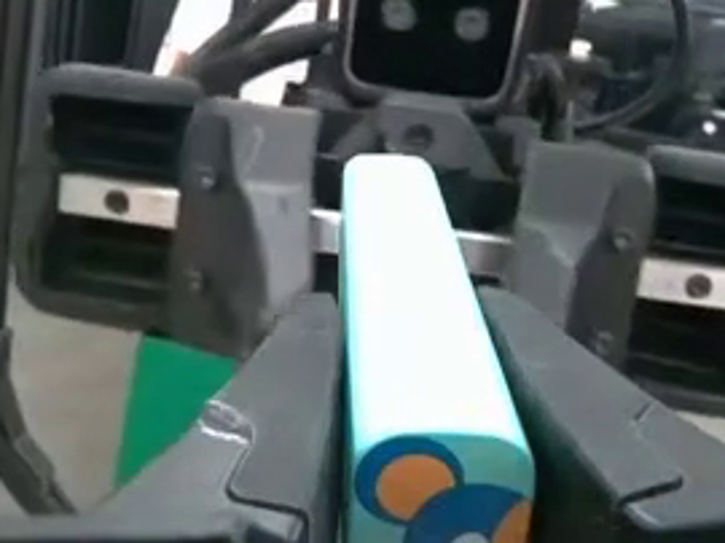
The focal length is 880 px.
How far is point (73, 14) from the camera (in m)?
3.833
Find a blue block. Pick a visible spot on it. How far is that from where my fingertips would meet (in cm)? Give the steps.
Where the fingertips would meet: at (418, 338), depth ≈ 10.9 cm
Blue block: at (441, 466), depth ≈ 7.2 cm
Ahead = object depth - fingertip depth = 7.2 - 10.9 = -3.7 cm
Right of the fingertips ≈ -0.2 cm
Down from the fingertips ≈ 0.4 cm
Distance = √(ahead² + right² + down²) = √((-3.7)² + (-0.2)² + 0.4²) = 3.7 cm
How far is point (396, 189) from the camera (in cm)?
12.6
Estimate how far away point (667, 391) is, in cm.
21.0
